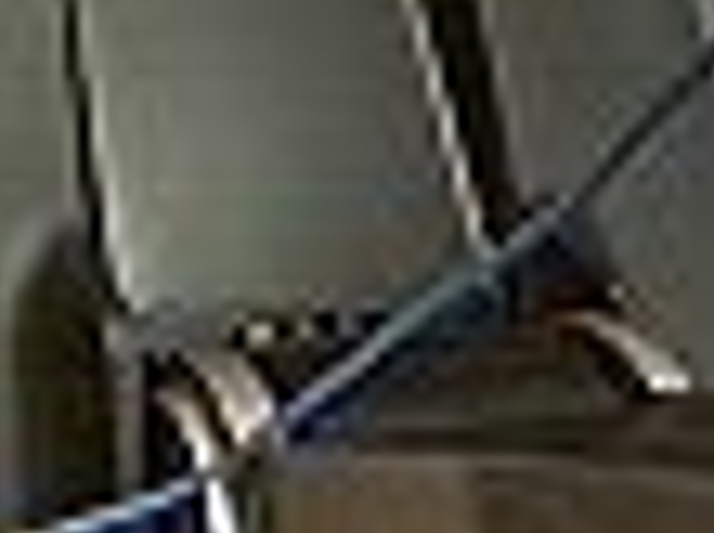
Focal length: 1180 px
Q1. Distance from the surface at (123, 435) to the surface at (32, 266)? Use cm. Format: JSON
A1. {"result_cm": 8}

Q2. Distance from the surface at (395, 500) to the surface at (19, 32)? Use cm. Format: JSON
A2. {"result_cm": 24}

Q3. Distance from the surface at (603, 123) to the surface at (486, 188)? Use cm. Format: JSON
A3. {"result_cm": 7}

